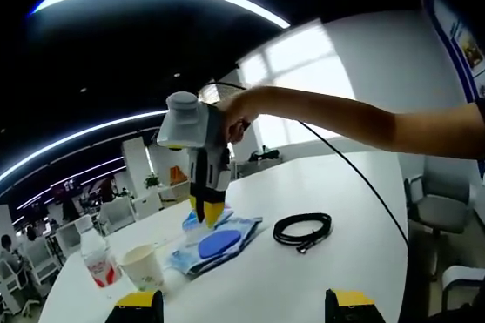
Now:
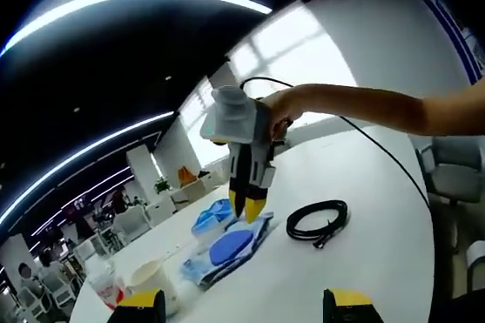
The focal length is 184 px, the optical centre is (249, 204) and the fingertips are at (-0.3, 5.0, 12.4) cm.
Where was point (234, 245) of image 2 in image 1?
[222, 242]
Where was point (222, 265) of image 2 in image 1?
[210, 258]
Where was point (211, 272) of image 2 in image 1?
[198, 263]
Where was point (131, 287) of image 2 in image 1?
[121, 266]
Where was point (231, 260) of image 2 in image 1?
[218, 255]
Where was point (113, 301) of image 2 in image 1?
[103, 278]
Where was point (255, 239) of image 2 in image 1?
[243, 240]
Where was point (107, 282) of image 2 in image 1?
[100, 257]
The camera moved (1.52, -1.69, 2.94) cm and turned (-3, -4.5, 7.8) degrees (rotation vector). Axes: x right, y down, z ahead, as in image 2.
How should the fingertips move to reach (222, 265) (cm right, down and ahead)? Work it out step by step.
In image 1: (210, 258)
Lens distortion: small
Without the rotation = (210, 258) rotated by (3, 4.5, -7.8) degrees = (232, 251)
Disparity in y = 251 − 265 = -14 px
Pixels from centre = 251 − 204 = 47 px
Depth = (focal length × move down − pixels from centre × move ahead) ÷ disparity = (184 × (-1.69) − 47 × 2.94) ÷ (-14) = (-310.96 − 138.18) ÷ (-14) = -449.14 ÷ (-14) = 32.1 cm
Right of the camera ≈ -4.8 cm
Down from the camera ≈ 11.0 cm
From the fingertips = (right, down, depth) − fingertips = (-4.8, 11.0, 32.1) − (-0.3, 5.0, 12.4) = (-4.5, 6.0, 19.7) cm
Is that point where the fingertips would close? no
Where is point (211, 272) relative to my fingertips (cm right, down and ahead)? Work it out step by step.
In image 1: (198, 263)
Lens distortion: small
Without the rotation = (198, 263) rotated by (3, 4.5, -7.8) degrees = (221, 257)
Disparity in y = 257 − 272 = -15 px
Pixels from centre = 257 − 204 = 53 px
Depth = (focal length × move down − pixels from centre × move ahead) ÷ disparity = (184 × (-1.69) − 53 × 2.94) ÷ (-15) = (-310.96 − 155.82) ÷ (-15) = -466.78 ÷ (-15) = 31.1 cm
Right of the camera ≈ -6.8 cm
Down from the camera ≈ 12.1 cm
From the fingertips = (right, down, depth) − fingertips = (-6.8, 12.1, 31.1) − (-0.3, 5.0, 12.4) = (-6.5, 7.1, 18.7) cm
Is that point where the fingertips would close? no
